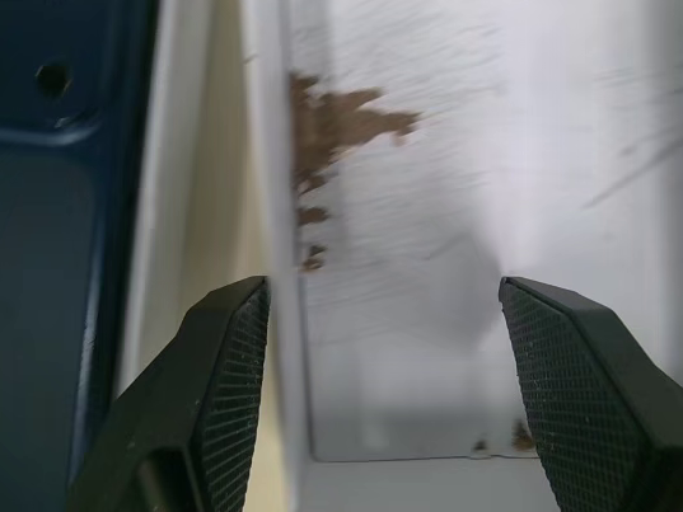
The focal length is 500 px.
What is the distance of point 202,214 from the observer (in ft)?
0.350

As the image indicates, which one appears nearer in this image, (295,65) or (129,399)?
(129,399)

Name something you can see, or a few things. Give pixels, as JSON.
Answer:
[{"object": "phone", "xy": [18, 198]}]

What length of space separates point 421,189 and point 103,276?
0.212ft

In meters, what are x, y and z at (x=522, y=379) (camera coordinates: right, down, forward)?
(0.033, 0.022, 0.090)

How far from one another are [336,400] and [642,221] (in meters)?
0.076

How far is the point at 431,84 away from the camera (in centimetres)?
10.8

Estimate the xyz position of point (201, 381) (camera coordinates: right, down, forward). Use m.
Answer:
(-0.018, 0.016, 0.065)

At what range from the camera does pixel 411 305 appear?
0.109 meters

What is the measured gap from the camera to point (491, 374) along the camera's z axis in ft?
0.354

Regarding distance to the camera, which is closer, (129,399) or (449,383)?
(129,399)

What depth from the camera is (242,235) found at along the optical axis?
0.108m

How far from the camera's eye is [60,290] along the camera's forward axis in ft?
0.291

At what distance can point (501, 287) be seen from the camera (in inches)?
3.78

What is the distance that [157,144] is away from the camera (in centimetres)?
9.2

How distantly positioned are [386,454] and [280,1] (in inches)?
3.91

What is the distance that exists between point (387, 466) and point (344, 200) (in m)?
0.058

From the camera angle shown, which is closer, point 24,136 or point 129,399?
point 129,399
